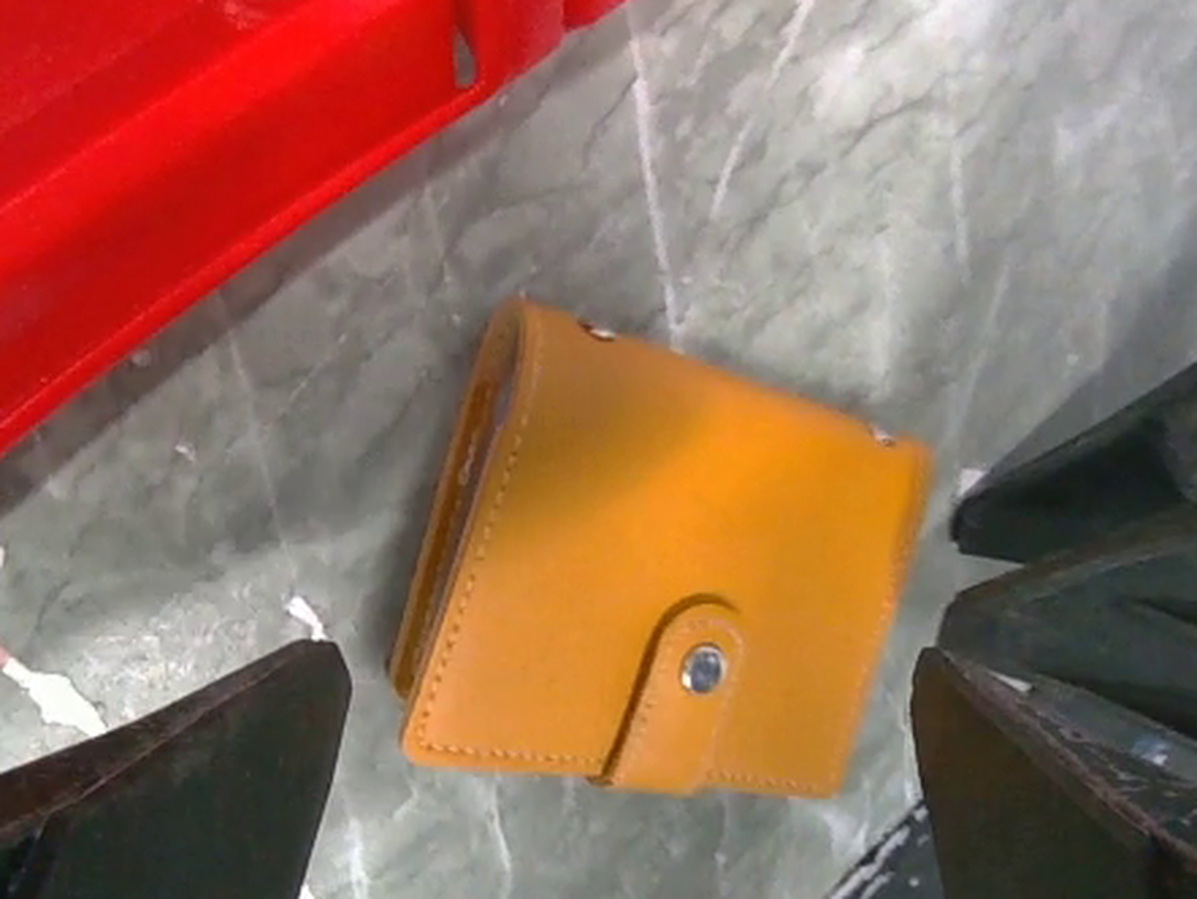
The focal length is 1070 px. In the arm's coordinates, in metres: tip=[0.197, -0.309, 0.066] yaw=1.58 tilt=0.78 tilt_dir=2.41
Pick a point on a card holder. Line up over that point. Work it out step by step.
Card holder: at (656, 594)
Going straight down, the gripper lands at: (550, 597)
Error right in the image ≈ 0.021 m
Error up in the image ≈ -0.003 m
Image right, in the arm's axes = (cos(yaw), sin(yaw)) = (cos(1.58), sin(1.58)) = (-0.009, 1.000)
Image up, in the arm's axes = (-sin(yaw), cos(yaw)) = (-1.000, -0.009)
Move = error right * image right + error up * image up = 0.021 * (-0.009, 1.000) + (-0.003) * (-1.000, -0.009) = (0.003, 0.021) m
Goal = tip + move = (0.197, -0.309) + (0.003, 0.021) = (0.200, -0.288) m
Distance to move = sqrt(0.003^2 + 0.021^2) = 0.021 m
Lined up before moving (within 0.02 m)? 0.021 >= 0.02, so no
